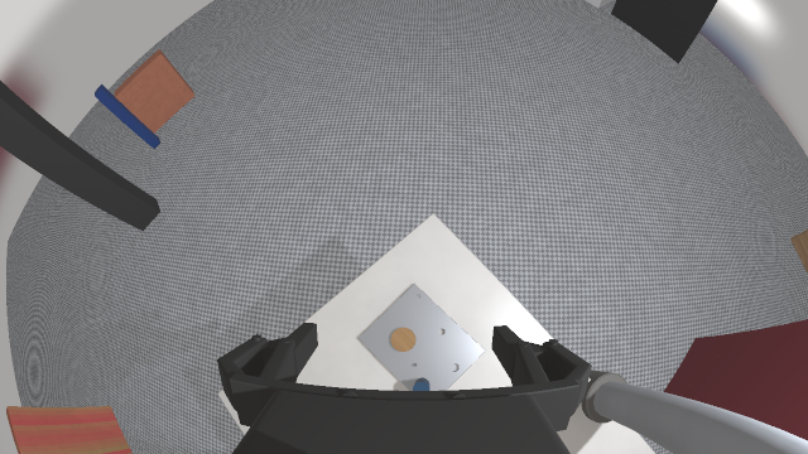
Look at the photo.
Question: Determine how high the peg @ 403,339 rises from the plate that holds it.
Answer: 7 mm.

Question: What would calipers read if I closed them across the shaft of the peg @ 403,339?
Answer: 39 mm.

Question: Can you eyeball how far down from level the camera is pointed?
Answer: 69 deg.

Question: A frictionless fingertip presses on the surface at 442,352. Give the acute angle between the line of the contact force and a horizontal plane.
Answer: 90 deg.

